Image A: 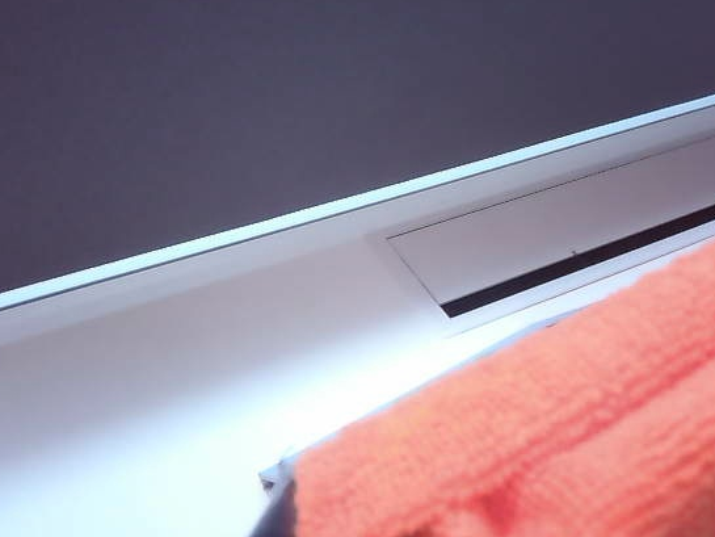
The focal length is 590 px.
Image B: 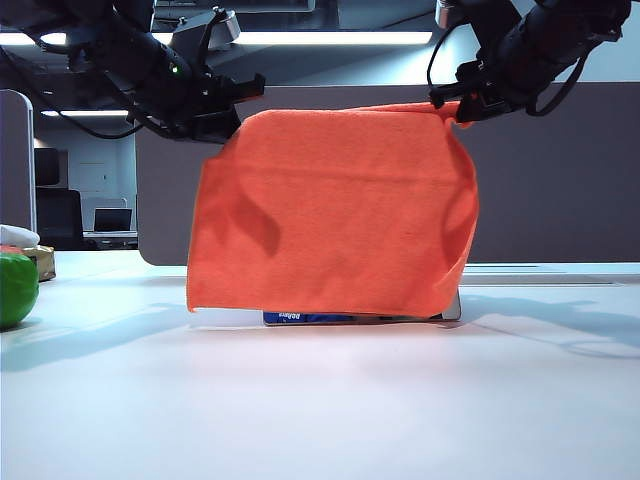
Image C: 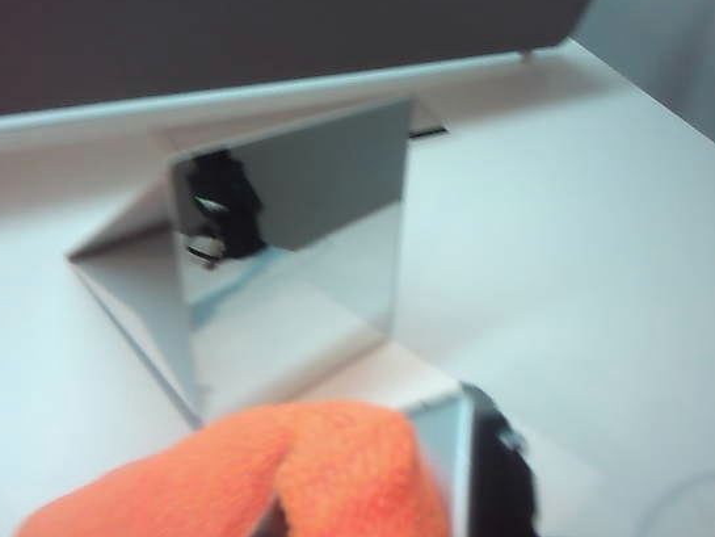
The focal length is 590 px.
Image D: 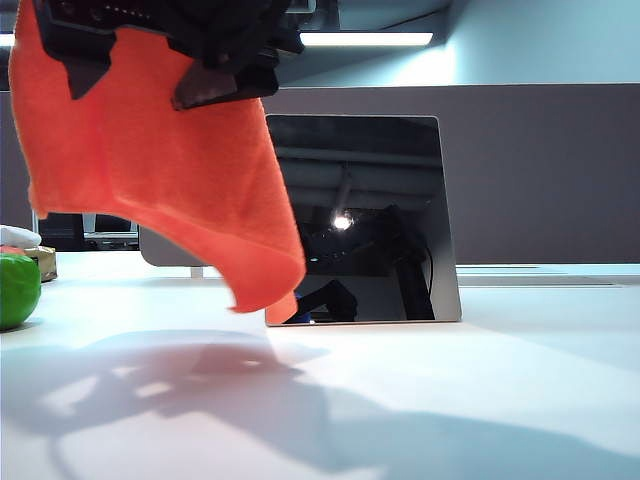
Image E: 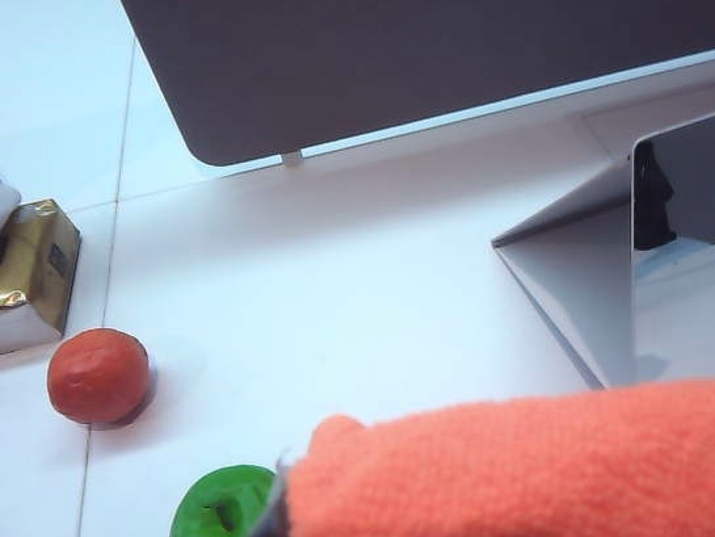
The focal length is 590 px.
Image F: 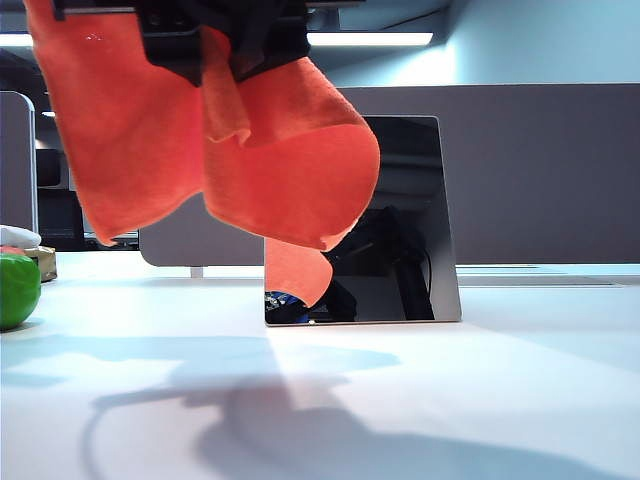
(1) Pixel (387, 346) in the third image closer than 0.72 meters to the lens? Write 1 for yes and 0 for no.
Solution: 1
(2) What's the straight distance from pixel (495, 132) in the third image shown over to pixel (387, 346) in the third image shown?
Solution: The segment joining pixel (495, 132) in the third image shown and pixel (387, 346) in the third image shown has a length of 0.46 meters.
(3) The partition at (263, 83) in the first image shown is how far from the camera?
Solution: Along the camera's viewing axis, the partition at (263, 83) in the first image shown is 0.37 meters out.
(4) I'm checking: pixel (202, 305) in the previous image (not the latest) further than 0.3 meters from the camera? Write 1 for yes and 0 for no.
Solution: 1
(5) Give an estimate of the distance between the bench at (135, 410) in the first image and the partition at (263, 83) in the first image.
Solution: The Euclidean distance from the bench at (135, 410) in the first image to the partition at (263, 83) in the first image measures 0.21 meters.
